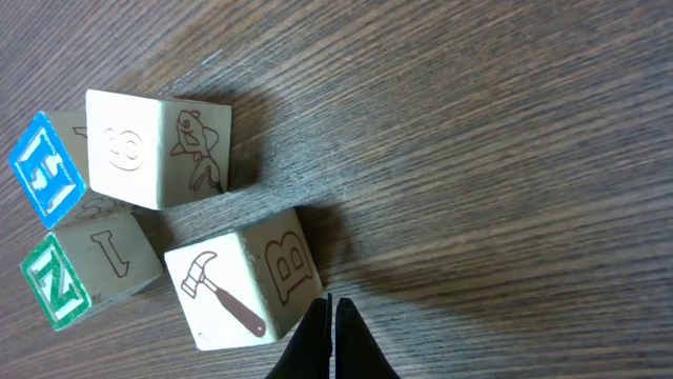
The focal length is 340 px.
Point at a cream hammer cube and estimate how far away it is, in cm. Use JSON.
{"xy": [244, 274], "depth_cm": 8.5}
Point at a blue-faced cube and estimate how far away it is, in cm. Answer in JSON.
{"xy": [47, 156], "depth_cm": 10.8}
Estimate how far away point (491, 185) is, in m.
0.088
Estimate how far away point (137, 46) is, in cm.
12.6
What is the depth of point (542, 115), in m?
0.081
